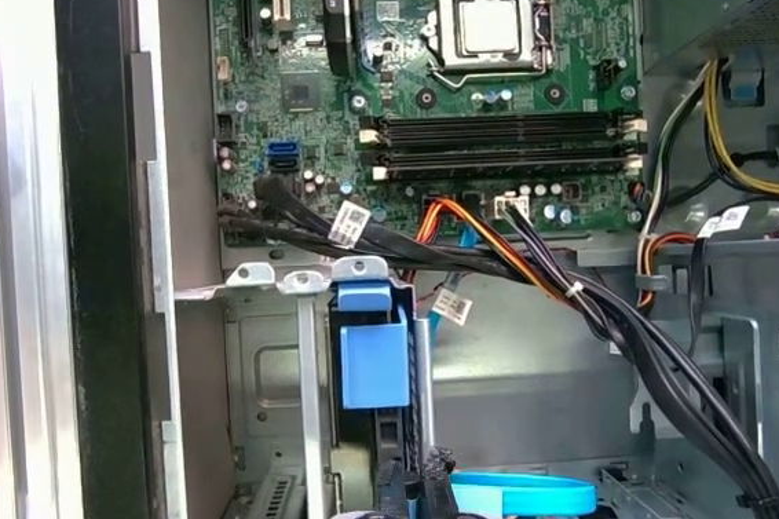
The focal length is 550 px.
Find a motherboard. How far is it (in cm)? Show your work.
Position in the image: (398, 72)
Endpoints: (215, 83), (637, 83)
Span in pixels = 637 - 215 = 422 px
True span ≈ 24.6 cm
Depth = focal length × true span / span in pixels = 550 × 24.6 / 422 = 32.1 cm
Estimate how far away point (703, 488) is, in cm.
28.1
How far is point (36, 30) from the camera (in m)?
0.322
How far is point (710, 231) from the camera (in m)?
0.256
